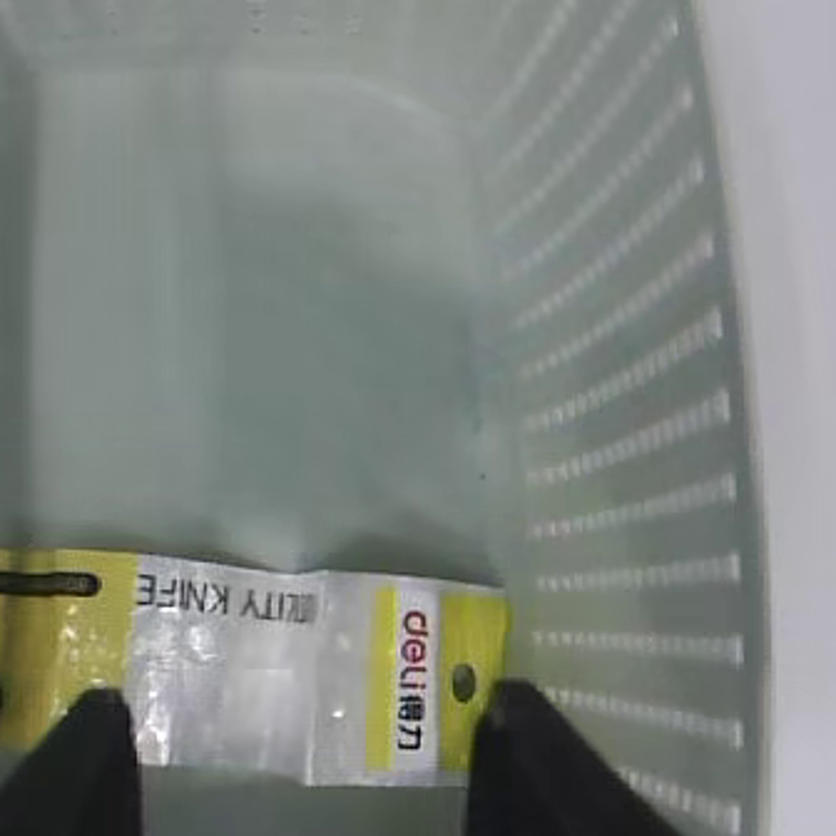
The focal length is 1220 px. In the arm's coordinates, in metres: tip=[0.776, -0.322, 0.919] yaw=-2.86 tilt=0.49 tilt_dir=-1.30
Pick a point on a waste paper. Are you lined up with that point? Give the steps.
Waste paper: pixel (160, 648)
Going straight down, the gripper lands at: (284, 635)
Offset right in the image: about -0.022 m
Offset up in the image: about -0.002 m
Image right, in the arm's axes = (cos(yaw), sin(yaw)) = (cos(-2.86), sin(-2.86)) = (-0.961, -0.278)
Image up, in the arm's axes = (-sin(yaw), cos(yaw)) = (0.278, -0.961)
Move = offset right * image right + offset up * image up = -0.022 * (-0.961, -0.278) + (-0.002) * (0.278, -0.961) = (0.021, 0.008) m
New position = tip + move = (0.776, -0.322) + (0.021, 0.008) = (0.797, -0.314) m
Length of the move = sqrt(0.021^2 + 0.008^2) = 0.022 m
Lined up (within 0.02 m)? 0.022 >= 0.02, so no
